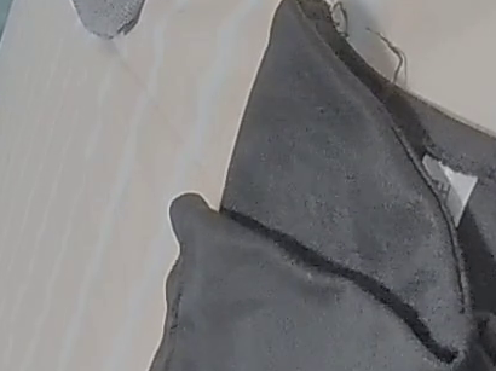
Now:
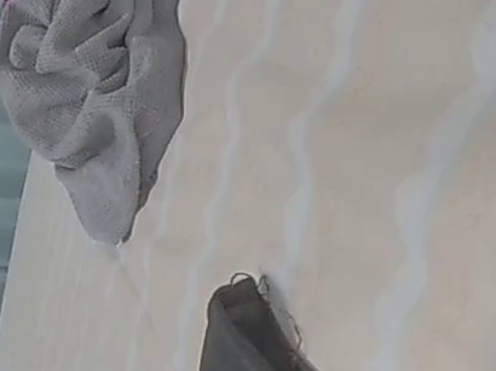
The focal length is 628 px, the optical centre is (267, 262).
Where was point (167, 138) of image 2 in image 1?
out of view
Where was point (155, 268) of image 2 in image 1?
[170, 45]
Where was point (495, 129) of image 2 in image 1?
out of view
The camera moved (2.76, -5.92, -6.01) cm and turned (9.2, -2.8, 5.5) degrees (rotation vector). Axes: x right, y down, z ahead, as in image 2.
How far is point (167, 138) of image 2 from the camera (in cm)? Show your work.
Same point in image 1: out of view, so can't triangulate
Depth by eye ≈ 38.7 cm
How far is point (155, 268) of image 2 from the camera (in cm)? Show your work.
Same point in image 1: (170, 45)
Lens distortion: too large to triangulate
Depth by eye ≈ 38.4 cm
